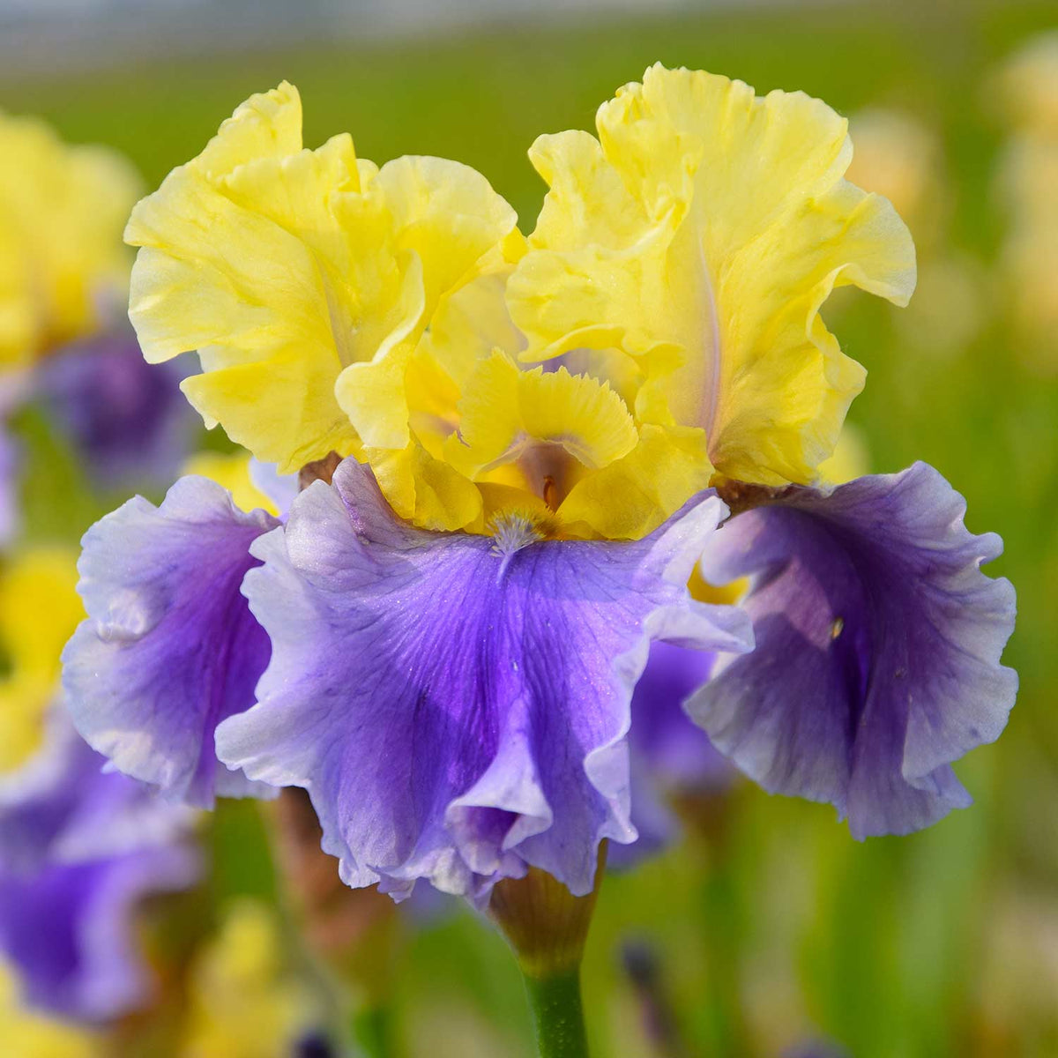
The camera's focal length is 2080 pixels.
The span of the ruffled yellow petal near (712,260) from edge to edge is 6.3 centimetres.
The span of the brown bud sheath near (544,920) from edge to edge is 1.7 centimetres.
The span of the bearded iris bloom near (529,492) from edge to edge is 13.1 centimetres.
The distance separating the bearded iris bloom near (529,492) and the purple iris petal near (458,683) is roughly 5.5 centimetres.
